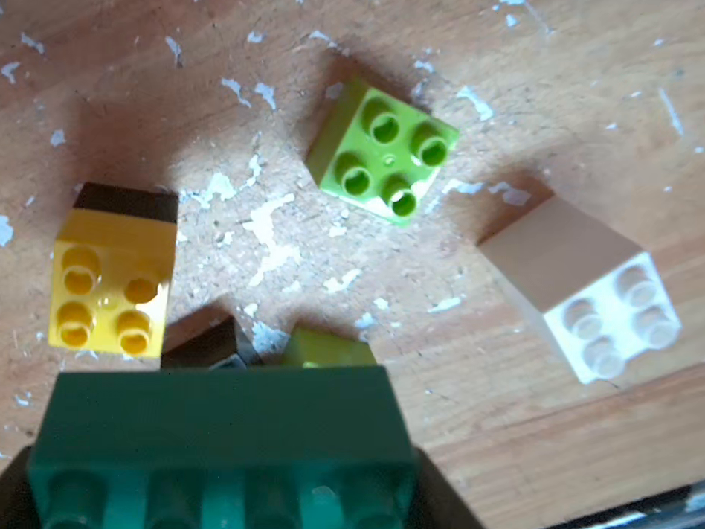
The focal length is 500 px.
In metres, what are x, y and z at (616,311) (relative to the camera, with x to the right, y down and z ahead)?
(0.074, 0.011, 0.178)

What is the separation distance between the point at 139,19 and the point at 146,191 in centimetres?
5.1

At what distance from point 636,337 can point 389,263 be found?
7.3 centimetres

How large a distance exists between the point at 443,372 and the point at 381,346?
3.0 cm

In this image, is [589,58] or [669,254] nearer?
[589,58]

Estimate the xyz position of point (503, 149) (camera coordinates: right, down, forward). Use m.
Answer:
(0.048, -0.038, 0.186)

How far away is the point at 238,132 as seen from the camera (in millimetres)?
154

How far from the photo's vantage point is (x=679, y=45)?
186 millimetres

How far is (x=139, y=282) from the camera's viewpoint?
0.416ft

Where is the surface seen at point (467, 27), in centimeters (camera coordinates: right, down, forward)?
(3.4, -6.9, 16.2)

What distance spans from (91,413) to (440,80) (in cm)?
13.7

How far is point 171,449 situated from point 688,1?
19.5 centimetres

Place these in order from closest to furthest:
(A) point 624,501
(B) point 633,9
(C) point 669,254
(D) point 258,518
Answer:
(D) point 258,518, (B) point 633,9, (C) point 669,254, (A) point 624,501

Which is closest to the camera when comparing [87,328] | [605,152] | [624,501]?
[87,328]

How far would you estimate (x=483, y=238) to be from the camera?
0.201 m

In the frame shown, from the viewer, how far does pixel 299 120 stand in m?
0.159

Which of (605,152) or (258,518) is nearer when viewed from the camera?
(258,518)

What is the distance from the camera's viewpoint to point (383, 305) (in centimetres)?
20.3

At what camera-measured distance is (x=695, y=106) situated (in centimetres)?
19.9

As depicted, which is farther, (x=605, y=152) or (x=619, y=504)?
(x=619, y=504)

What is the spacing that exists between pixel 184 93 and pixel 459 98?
0.089m

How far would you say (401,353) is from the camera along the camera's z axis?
0.217m

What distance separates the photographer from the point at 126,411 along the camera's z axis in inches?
3.34
